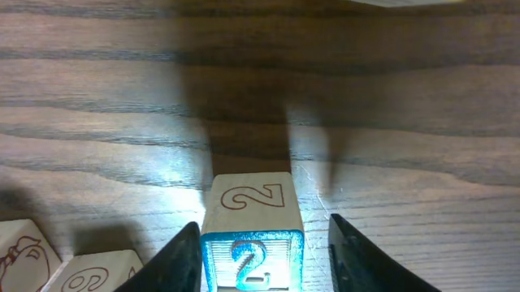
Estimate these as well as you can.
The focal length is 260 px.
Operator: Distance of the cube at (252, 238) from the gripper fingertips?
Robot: Roughly 19 millimetres.
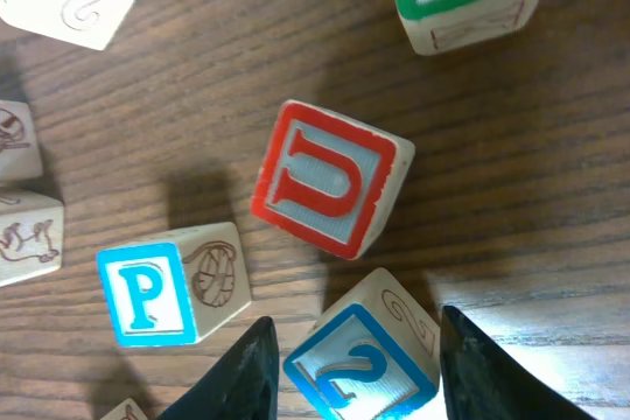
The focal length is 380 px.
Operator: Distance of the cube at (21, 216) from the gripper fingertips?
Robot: Roughly 129 millimetres.
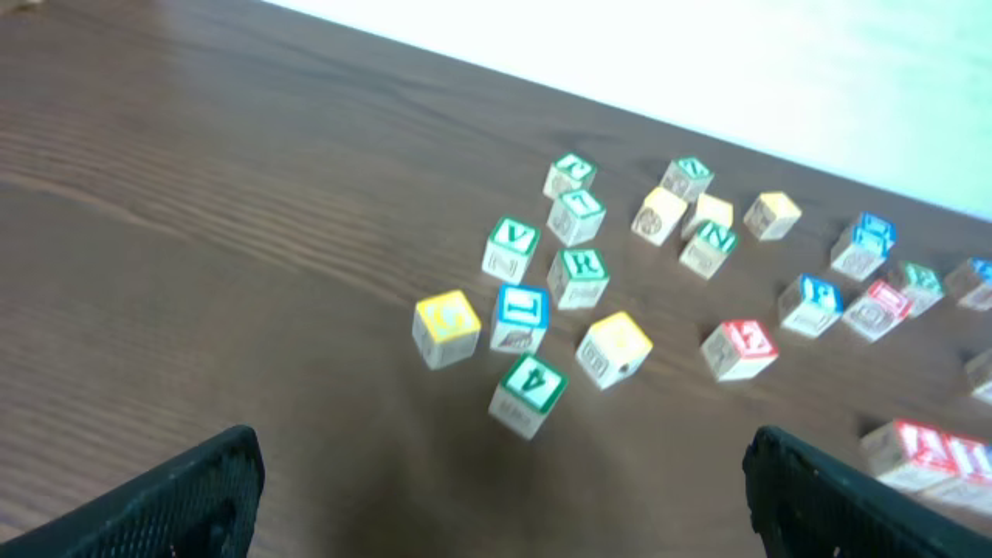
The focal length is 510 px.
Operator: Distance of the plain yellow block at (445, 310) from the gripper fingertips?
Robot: Roughly 205 millimetres.
